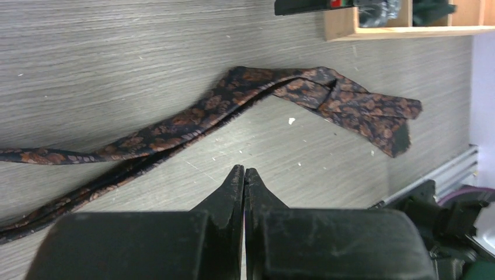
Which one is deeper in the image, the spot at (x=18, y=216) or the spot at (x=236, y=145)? The spot at (x=236, y=145)
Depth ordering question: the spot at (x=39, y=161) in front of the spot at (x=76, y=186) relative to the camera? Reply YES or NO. YES
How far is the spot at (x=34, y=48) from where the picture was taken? Approx. 0.200 m
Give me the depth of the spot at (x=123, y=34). Approx. 0.229 m
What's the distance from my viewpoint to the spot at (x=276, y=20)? Approx. 0.303 m
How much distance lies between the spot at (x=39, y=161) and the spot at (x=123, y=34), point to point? Approx. 0.128 m
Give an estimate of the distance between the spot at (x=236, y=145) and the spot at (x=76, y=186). Approx. 0.164 m
